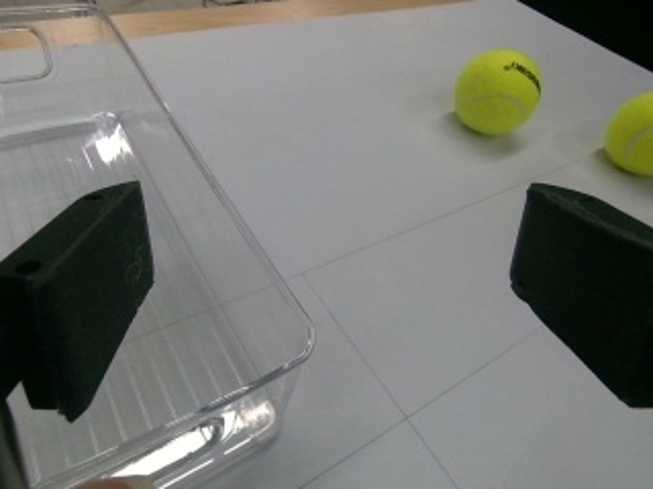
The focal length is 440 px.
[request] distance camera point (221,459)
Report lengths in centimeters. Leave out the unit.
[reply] 17.0
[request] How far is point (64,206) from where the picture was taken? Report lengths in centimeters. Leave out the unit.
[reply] 24.4
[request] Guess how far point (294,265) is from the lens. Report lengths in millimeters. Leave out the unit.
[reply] 243
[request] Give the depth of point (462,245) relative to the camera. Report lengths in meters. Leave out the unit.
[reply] 0.283
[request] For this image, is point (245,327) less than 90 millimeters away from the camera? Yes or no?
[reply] No
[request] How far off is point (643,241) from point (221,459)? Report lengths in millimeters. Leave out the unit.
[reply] 158
